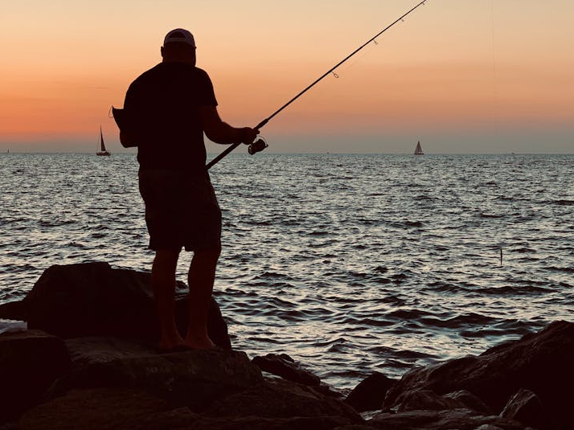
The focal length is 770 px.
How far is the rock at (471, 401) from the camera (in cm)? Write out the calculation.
Opposite edges: (449, 393), (493, 414)
Actual size ≈ 35.8 cm
Apparent size = √((493 - 449)² + (414 - 393)²) = 49 px
Depth = focal length · actual size / apparent size = 770 · 35.8 / 49 = 562.6 cm
